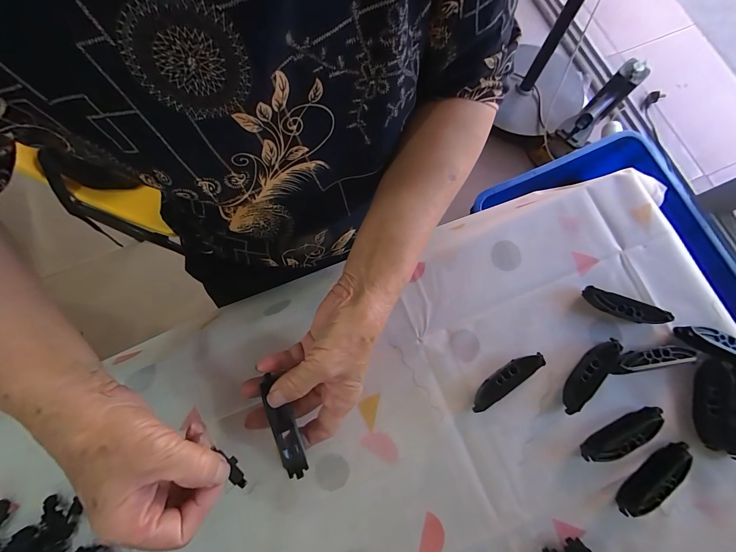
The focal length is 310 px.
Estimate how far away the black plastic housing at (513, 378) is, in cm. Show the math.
Opposite edges: (472, 409), (542, 355)
Physical span ≈ 8.3 cm
Span in the image = √((542 - 472)² + (409 - 355)²) = 88 px
Distance = focal length · physical span / span in the image = 310 · 8.3 / 88 = 29.2 cm
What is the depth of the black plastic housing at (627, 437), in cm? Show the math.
Opposite edges: (584, 458), (662, 411)
Physical span ≈ 8.2 cm
Span in the image = √((662 - 584)² + (458 - 411)²) = 91 px
Distance = focal length · physical span / span in the image = 310 · 8.2 / 91 = 27.9 cm
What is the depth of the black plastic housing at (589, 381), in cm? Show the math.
Opposite edges: (617, 340), (565, 411)
Physical span ≈ 8.3 cm
Span in the image = √((617 - 565)² + (411 - 340)²) = 88 px
Distance = focal length · physical span / span in the image = 310 · 8.3 / 88 = 29.2 cm
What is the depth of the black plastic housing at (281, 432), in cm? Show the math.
Opposite edges: (266, 373), (300, 478)
Physical span ≈ 9.0 cm
Span in the image = √((300 - 266)² + (478 - 373)²) = 110 px
Distance = focal length · physical span / span in the image = 310 · 9.0 / 110 = 25.4 cm
